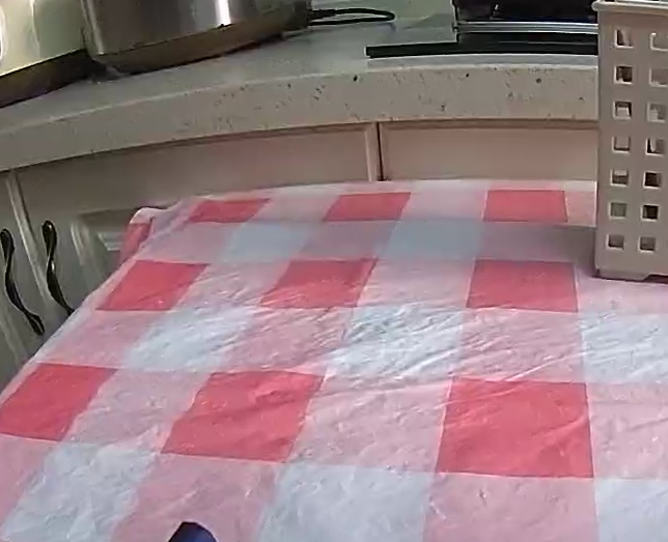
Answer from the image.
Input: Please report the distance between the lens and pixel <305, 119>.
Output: Approx. 48.0 centimeters
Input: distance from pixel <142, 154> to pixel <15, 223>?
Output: Approx. 19.7 centimeters
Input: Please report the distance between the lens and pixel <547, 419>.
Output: Approx. 23.2 centimeters
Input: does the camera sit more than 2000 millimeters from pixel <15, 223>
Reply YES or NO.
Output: NO
